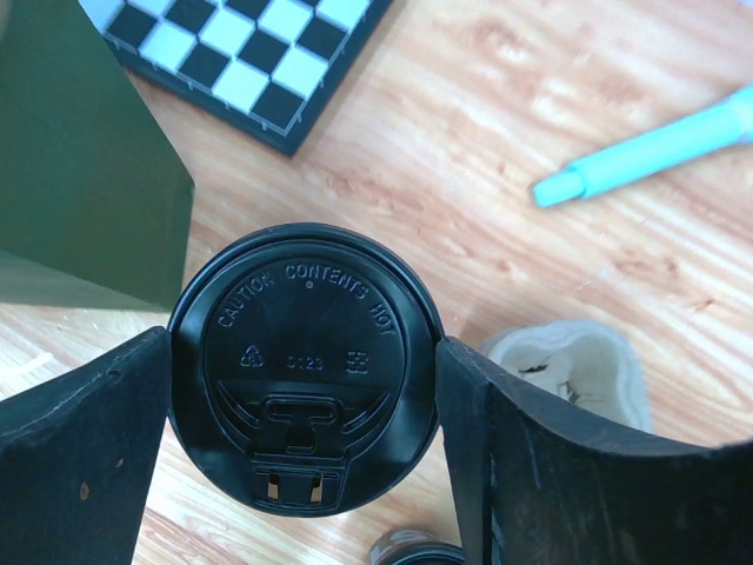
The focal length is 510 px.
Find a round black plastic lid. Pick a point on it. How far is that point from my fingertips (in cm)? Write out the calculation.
Where the fingertips would meet: pixel (302, 341), depth ≈ 14.9 cm
Round black plastic lid: pixel (305, 328), depth ≈ 14.3 cm
Ahead = object depth - fingertip depth = 14.3 - 14.9 = -0.6 cm
Right of the fingertips ≈ 0.1 cm
Down from the fingertips ≈ -0.4 cm
Straight-line distance = sqrt(ahead^2 + right^2 + down^2) = sqrt((-0.6)^2 + 0.1^2 + (-0.4)^2) = 0.7 cm
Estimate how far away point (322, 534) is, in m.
0.375
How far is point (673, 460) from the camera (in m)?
0.044
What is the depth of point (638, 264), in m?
0.414
